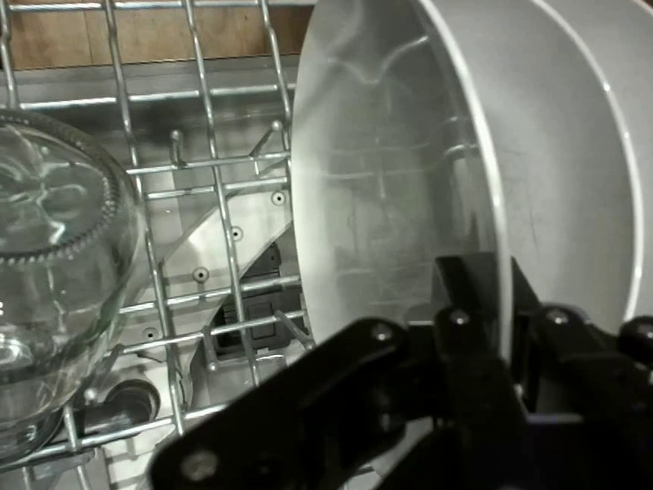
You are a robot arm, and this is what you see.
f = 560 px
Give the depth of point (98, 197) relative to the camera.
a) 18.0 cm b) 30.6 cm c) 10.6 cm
a

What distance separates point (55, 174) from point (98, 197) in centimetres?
1.4 cm

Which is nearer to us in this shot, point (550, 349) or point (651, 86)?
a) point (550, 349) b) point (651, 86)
a

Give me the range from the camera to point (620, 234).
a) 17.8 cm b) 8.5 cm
a

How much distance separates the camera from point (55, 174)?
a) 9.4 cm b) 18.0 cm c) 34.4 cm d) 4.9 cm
b

